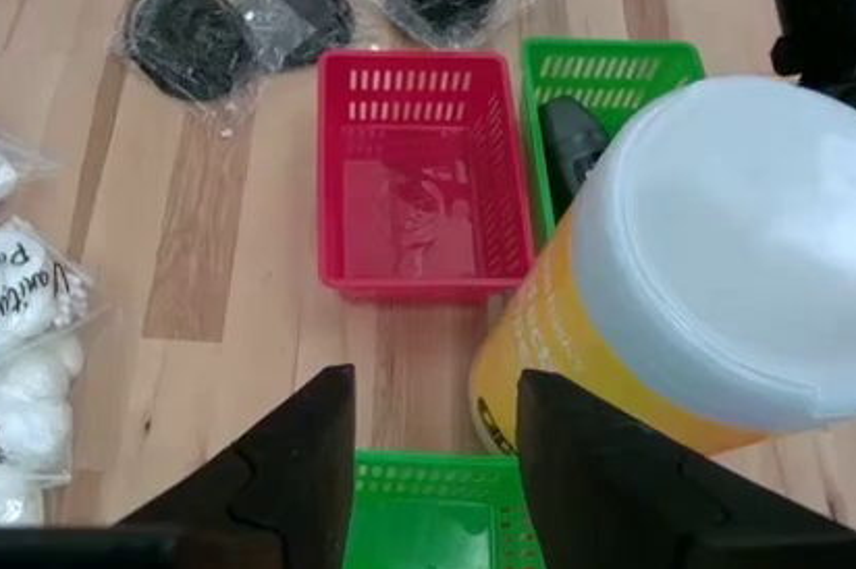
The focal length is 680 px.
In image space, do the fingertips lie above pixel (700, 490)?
yes
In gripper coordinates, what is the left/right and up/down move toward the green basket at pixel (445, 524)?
2.7 cm right, 19.0 cm down
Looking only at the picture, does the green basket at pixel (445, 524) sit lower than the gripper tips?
yes
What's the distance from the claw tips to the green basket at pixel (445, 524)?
26.8 cm
